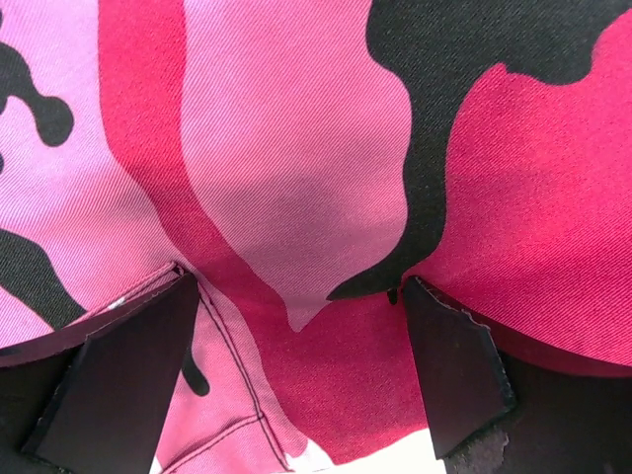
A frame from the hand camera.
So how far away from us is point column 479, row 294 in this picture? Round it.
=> 0.14 meters
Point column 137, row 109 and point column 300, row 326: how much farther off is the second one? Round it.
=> 0.03 meters
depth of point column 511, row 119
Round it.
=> 0.12 meters
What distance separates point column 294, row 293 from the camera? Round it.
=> 0.14 meters
